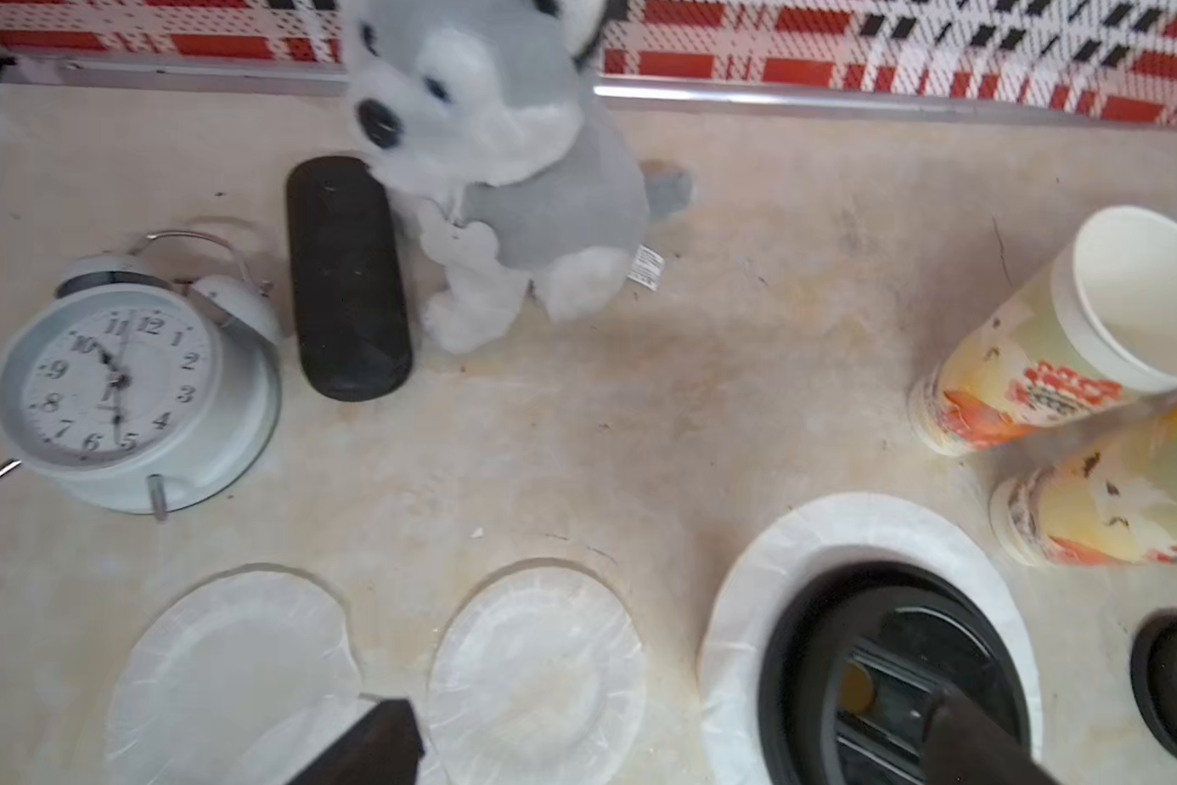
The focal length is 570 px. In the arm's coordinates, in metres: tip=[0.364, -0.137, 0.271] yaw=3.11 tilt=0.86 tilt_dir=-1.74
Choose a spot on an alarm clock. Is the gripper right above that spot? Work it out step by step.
Alarm clock: pixel (141, 372)
Spot straight below the gripper: (596, 673)
Error right in the picture ≈ -0.252 m
Error up in the picture ≈ 0.142 m
Picture right, in the arm's axes = (cos(yaw), sin(yaw)) = (cos(3.11), sin(3.11)) = (-1.000, 0.032)
Picture up, in the arm's axes = (-sin(yaw), cos(yaw)) = (-0.032, -1.000)
Move = error right × picture right + error up × picture up = -0.252 × (-1.000, 0.032) + 0.142 × (-0.032, -1.000) = (0.247, -0.150) m
Target = tip + move = (0.364, -0.137) + (0.247, -0.150) = (0.611, -0.287) m
Length of the move = √(0.247² + (-0.150)²) = 0.289 m
Lined up (within 0.02 m)? 0.289 ≥ 0.02, so no
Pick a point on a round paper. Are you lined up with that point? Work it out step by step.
Round paper: pixel (537, 687)
Spot straight below the gripper: (596, 673)
Error right in the picture ≈ -0.034 m
Error up in the picture ≈ -0.007 m
Picture right, in the arm's axes = (cos(yaw), sin(yaw)) = (cos(3.11), sin(3.11)) = (-1.000, 0.032)
Picture up, in the arm's axes = (-sin(yaw), cos(yaw)) = (-0.032, -1.000)
Move = error right × picture right + error up × picture up = -0.034 × (-1.000, 0.032) + (-0.007) × (-0.032, -1.000) = (0.034, 0.006) m
Target = tip + move = (0.364, -0.137) + (0.034, 0.006) = (0.398, -0.131) m
Length of the move = √(0.034² + 0.006²) = 0.035 m
Lined up (within 0.02 m)? 0.035 ≥ 0.02, so no
